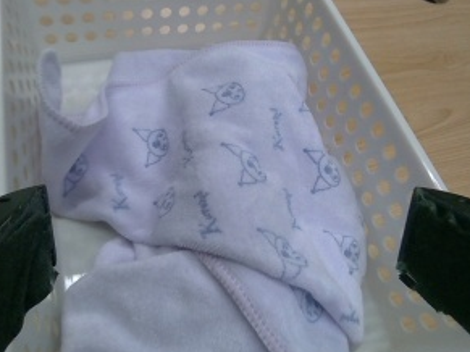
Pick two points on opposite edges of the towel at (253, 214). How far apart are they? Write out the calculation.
Physical size ~ 16.7 cm
Opposite edges: (86, 221), (357, 210)
Apparent size = sqrt((357 - 86)**2 + (221 - 210)**2) = 271 px
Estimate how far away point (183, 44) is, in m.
0.295
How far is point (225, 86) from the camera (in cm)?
21.7
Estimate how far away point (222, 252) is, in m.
0.160
